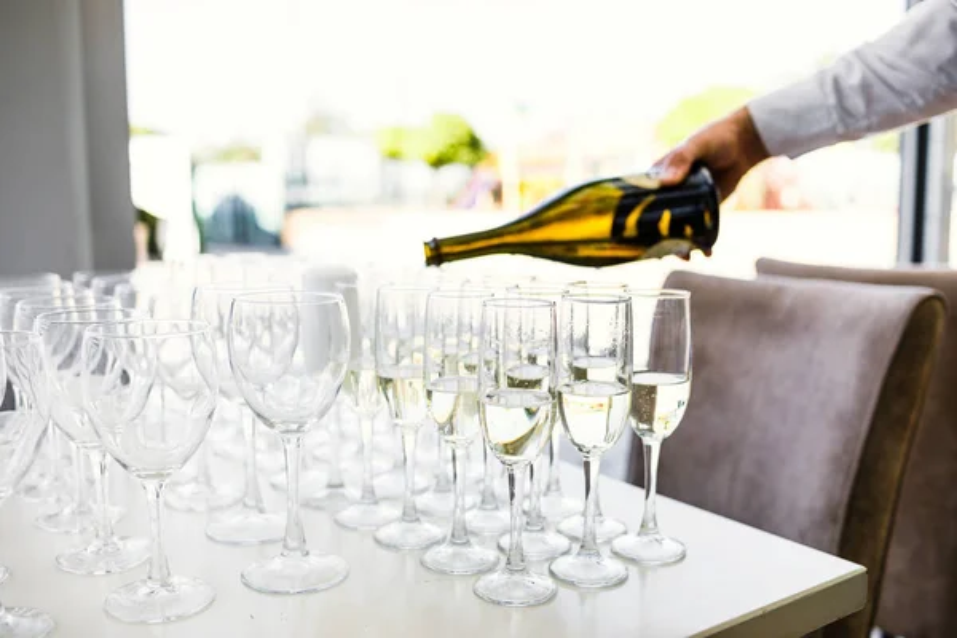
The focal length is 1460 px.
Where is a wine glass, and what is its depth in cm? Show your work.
Position in the image: (515, 423)
Opposite edges: (515, 605), (519, 299)
Apparent size = √((519 − 515)² + (605 − 299)²) = 306 px
Physical size ≈ 22.2 cm
Depth = focal length × physical size / apparent size = 1460 × 22.2 / 306 = 105.9 cm
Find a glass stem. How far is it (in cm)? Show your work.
Position in the image: (292, 498)
Opposite edges: (291, 434), (294, 552)
Apparent size = √((294 − 291)² + (552 − 434)²) = 118 px
Physical size ≈ 8.9 cm
Depth = focal length × physical size / apparent size = 1460 × 8.9 / 118 = 110.1 cm
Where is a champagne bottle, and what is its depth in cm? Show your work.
Position in the image: (602, 224)
Opposite edges: (426, 249), (716, 208)
Apparent size = √((716 − 426)² + (249 − 208)²) = 293 px
Physical size ≈ 27.0 cm
Depth = focal length × physical size / apparent size = 1460 × 27.0 / 293 = 134.5 cm
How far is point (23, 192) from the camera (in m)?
1.981
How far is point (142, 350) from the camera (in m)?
0.997
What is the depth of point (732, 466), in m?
1.446
